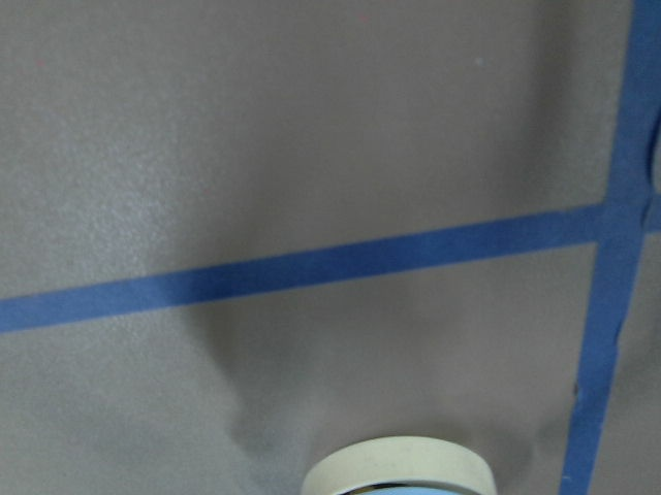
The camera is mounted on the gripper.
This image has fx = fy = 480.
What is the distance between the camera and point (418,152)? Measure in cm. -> approx. 10.6 cm
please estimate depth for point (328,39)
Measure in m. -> approx. 0.092 m
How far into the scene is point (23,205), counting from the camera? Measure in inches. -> approx. 4.5 in
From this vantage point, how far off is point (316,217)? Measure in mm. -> approx. 116 mm
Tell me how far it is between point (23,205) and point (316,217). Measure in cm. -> approx. 7.0 cm
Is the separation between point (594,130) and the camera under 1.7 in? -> no
